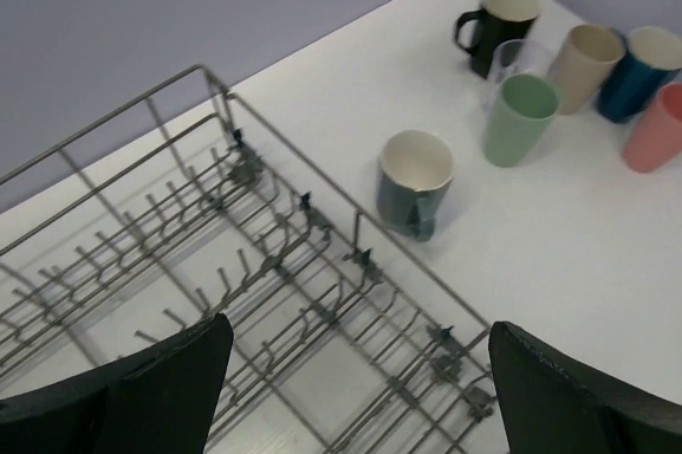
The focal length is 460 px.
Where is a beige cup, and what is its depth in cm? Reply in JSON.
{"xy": [592, 50], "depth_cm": 64.7}
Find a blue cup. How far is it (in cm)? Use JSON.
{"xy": [657, 53], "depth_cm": 63.7}
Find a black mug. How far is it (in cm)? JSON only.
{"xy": [508, 12], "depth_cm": 65.5}
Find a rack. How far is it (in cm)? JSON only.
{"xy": [356, 442], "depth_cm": 46.2}
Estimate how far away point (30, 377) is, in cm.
45.7
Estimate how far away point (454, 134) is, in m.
0.654
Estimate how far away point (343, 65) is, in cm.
69.1
